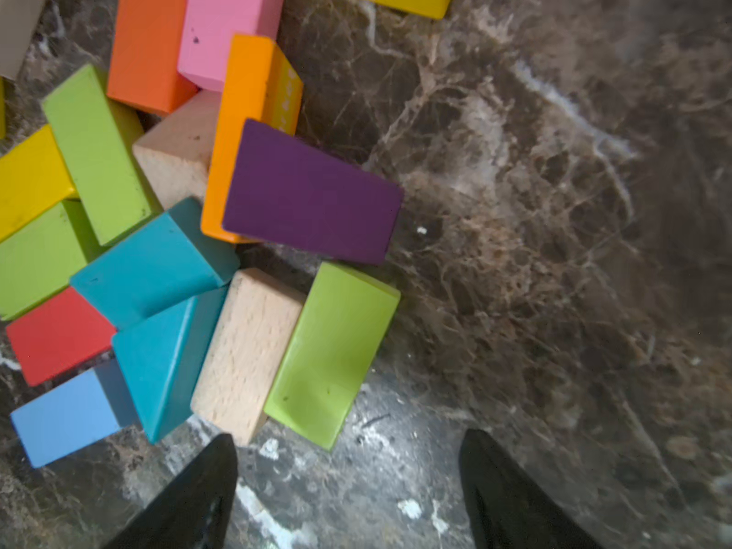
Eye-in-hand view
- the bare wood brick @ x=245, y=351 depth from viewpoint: 11.8 centimeters
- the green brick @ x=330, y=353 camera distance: 11.1 centimeters
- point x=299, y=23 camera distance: 11.4 centimeters
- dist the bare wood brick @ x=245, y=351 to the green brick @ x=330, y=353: 3.5 centimeters
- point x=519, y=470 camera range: 7.8 centimeters
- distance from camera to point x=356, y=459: 13.0 centimeters
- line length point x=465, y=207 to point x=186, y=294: 11.0 centimeters
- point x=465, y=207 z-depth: 11.2 centimeters
